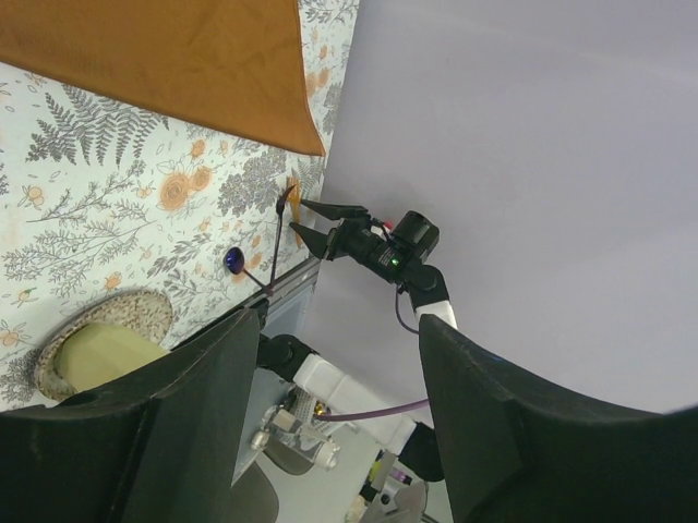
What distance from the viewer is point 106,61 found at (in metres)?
0.347

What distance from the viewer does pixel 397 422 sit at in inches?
24.17

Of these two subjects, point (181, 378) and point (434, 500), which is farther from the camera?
point (434, 500)

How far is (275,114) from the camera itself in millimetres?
586

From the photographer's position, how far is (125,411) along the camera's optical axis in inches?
2.39

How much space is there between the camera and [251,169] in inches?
23.37

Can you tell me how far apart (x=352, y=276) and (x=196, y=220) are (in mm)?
457

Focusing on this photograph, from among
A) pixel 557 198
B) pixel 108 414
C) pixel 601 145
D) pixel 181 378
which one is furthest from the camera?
pixel 557 198

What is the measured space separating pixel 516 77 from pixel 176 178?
52.1cm

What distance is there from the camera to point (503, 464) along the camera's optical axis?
71 millimetres

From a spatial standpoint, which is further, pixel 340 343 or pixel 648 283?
pixel 340 343

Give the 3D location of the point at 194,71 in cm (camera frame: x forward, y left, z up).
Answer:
(43.1, 14.8, 19.7)

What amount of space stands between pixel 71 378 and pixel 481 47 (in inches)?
27.49

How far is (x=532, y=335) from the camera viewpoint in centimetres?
77.7

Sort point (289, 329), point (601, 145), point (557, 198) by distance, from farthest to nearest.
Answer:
point (289, 329)
point (557, 198)
point (601, 145)

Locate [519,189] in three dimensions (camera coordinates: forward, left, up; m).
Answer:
(0.703, -0.296, 0.126)

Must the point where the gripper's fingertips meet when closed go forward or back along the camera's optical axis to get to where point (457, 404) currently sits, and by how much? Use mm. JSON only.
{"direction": "back", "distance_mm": 51}

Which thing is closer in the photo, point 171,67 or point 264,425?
point 171,67

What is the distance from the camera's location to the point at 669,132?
0.591 meters

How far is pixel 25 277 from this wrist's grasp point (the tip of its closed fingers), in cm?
34.5

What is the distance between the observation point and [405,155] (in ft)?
2.521

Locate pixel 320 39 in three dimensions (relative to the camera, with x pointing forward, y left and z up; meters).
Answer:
(0.615, 0.030, 0.327)

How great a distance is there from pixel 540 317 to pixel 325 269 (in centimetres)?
44.8

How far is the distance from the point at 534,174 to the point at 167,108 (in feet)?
1.814

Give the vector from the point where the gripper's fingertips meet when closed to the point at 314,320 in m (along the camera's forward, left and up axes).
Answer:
(0.877, 0.060, -0.115)

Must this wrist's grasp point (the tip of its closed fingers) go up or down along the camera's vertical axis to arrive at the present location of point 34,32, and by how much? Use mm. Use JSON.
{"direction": "up", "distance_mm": 181}

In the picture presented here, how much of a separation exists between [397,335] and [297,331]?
24.4cm
